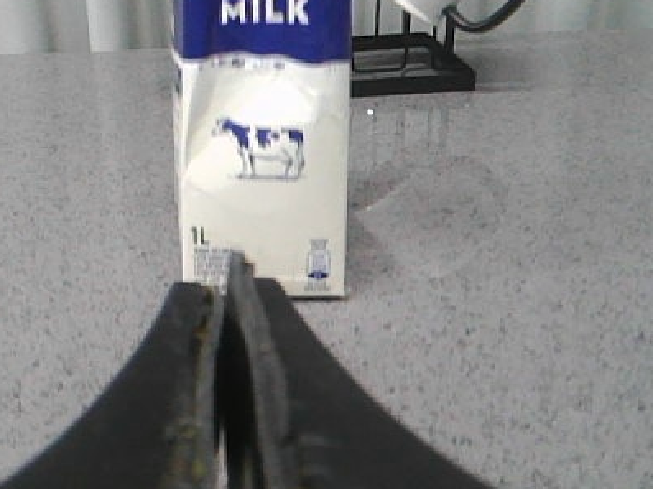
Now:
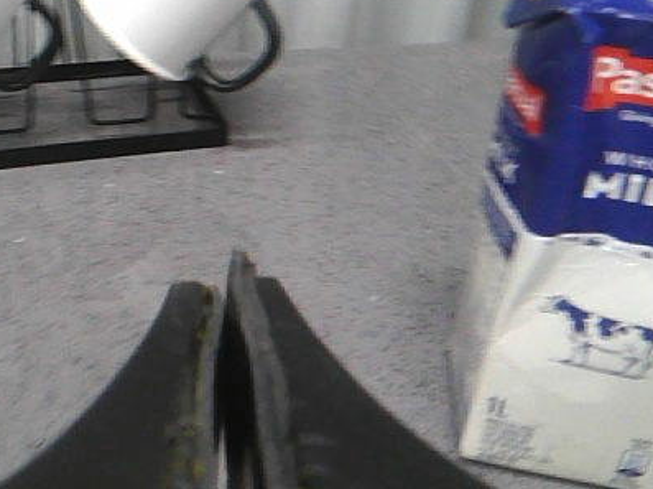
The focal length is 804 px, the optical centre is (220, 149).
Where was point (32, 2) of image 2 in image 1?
out of view
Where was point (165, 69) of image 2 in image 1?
[420, 12]
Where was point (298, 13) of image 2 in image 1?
[538, 2]
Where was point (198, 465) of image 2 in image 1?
on the gripper
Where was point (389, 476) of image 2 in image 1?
on the gripper
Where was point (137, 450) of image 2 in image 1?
on the gripper
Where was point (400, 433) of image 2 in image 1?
on the gripper
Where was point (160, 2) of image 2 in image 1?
out of view
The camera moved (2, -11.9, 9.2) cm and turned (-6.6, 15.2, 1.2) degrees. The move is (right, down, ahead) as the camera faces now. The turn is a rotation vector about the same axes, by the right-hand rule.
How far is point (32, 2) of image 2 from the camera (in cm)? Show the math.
In image 1: out of view, so can't triangulate
Depth by eye ≈ 47.1 cm
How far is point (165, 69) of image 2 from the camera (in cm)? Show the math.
In image 1: (420, 12)
Lens distortion: small
With the camera's turn undone = (420, 12) rotated by (6.6, -15.2, -1.2) degrees = (201, -83)
Parallax in y = -83 − 69 = -152 px
Pixels from centre = -83 − 149 = -232 px
Depth = (focal length × move down − pixels from centre × move ahead) / parallax = (804 × (-11.9) − (-232) × 9.2) / (-152) = (-9567.6 − (-2134.4)) / (-152) = -7433.2 / (-152) = 48.9 cm
